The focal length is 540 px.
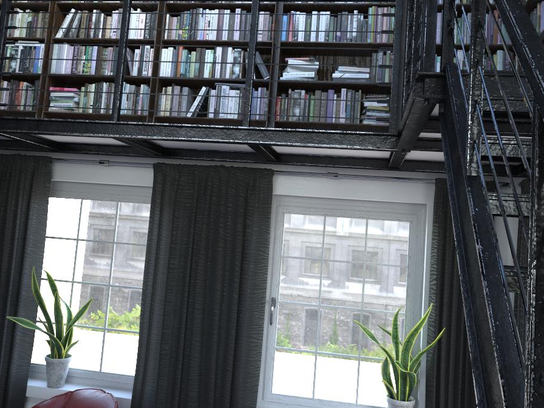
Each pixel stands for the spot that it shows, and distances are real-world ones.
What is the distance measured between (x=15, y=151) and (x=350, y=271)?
2892 mm

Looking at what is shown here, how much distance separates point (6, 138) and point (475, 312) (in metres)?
4.13

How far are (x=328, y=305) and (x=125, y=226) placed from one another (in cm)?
174

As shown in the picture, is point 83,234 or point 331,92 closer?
point 331,92

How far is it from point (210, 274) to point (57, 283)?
1.39 meters

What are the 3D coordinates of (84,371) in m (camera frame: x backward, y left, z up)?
(-4.34, 1.48, -1.33)

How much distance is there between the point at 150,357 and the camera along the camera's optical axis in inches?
158

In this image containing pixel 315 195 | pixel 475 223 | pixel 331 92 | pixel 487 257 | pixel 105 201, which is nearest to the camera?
pixel 487 257

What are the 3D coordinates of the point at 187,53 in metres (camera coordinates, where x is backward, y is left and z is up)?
(-3.97, 0.63, 1.13)

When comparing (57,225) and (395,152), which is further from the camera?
(57,225)

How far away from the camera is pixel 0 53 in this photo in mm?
3462

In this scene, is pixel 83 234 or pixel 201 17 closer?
pixel 201 17

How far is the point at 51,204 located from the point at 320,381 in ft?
8.55

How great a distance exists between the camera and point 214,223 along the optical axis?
13.2 feet

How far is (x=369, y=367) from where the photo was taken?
158 inches

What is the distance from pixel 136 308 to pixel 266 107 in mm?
1907

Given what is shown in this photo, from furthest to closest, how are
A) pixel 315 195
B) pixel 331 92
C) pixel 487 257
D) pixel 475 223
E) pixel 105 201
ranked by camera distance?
pixel 105 201 → pixel 315 195 → pixel 331 92 → pixel 475 223 → pixel 487 257

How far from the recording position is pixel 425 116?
2133mm

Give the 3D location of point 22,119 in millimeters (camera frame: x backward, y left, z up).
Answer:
(-3400, 1584, 534)

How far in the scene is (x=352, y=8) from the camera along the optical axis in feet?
12.5

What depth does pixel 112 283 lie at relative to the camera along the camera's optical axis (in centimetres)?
438

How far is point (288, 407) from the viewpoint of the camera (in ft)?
13.4

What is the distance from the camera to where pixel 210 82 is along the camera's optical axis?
157 inches
